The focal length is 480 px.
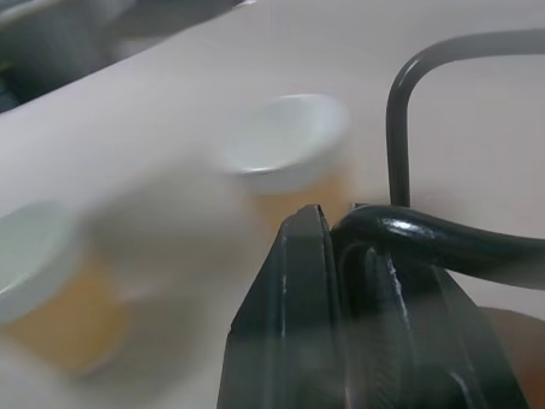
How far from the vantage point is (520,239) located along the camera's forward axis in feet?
0.204

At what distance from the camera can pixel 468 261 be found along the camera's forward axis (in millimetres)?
63

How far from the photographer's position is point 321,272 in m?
0.070

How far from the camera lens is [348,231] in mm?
76

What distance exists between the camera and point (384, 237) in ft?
0.228

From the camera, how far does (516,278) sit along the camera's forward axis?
0.062 meters

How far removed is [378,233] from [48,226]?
0.247 m

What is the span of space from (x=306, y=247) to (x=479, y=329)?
0.091ft

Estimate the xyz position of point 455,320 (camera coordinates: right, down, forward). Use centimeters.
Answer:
(2.4, 1.5, 6.3)

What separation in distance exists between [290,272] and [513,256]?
0.101 feet

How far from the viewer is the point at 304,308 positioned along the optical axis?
0.214 feet

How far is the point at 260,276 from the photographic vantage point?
0.075 meters

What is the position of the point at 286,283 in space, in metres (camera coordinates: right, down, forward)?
(0.002, 0.011, 0.070)

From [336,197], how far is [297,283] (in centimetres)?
21.1

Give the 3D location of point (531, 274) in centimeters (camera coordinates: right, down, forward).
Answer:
(3.4, 0.9, 6.1)

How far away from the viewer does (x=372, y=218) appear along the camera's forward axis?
72mm
